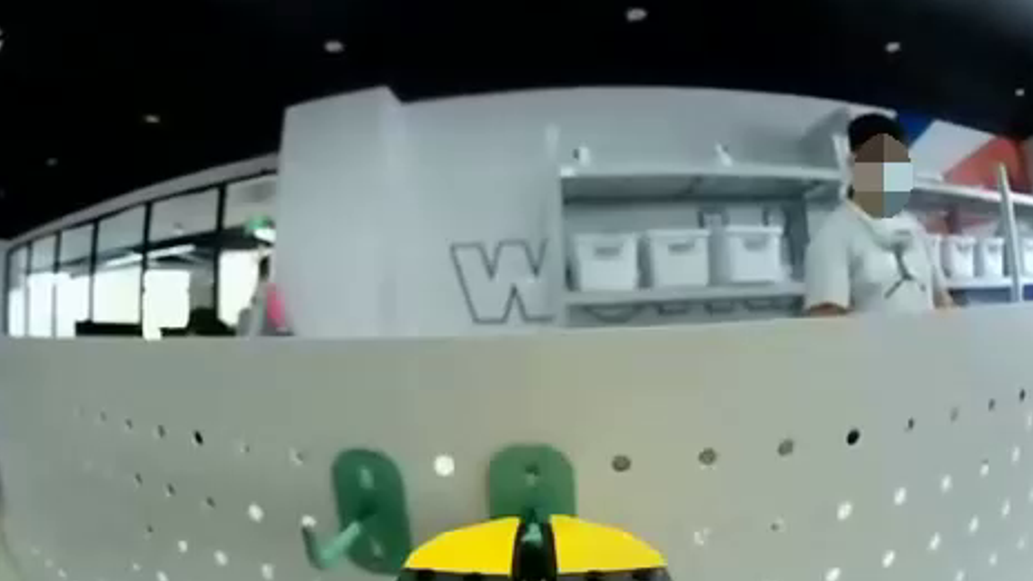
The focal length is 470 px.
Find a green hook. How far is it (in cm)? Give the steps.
Location: (535, 479)
Opposite edges: (488, 483), (575, 483)
Size in the image = 575 − 488 = 87 px
Actual size ≈ 2.5 cm
Depth = focal length × actual size / size in the image = 470 × 2.5 / 87 = 13.5 cm
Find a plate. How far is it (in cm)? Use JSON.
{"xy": [815, 484], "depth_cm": 12.2}
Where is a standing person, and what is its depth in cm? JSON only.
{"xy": [882, 250], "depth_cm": 106.8}
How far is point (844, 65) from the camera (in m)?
2.323
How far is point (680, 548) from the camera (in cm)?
12.5
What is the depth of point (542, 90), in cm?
273.6
